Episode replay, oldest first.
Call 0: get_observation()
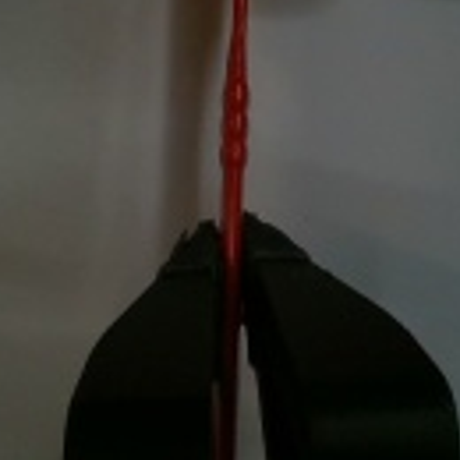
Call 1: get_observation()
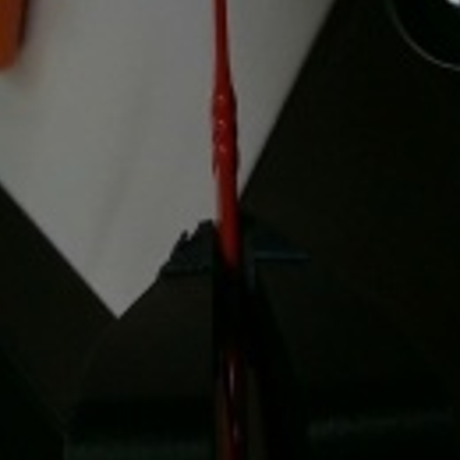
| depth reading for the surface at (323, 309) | 9.5 centimeters |
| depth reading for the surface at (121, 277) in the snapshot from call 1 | 30.2 centimeters |
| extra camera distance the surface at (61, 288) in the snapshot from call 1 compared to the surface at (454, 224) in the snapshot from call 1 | 11.3 centimeters |
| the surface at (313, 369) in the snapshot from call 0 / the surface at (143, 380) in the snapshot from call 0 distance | 2.4 centimeters |
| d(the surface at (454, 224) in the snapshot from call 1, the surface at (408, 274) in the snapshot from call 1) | 2.3 centimeters |
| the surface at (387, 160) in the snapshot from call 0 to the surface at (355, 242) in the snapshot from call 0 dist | 2.0 centimeters |
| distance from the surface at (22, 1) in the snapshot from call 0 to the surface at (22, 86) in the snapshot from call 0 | 2.0 centimeters |
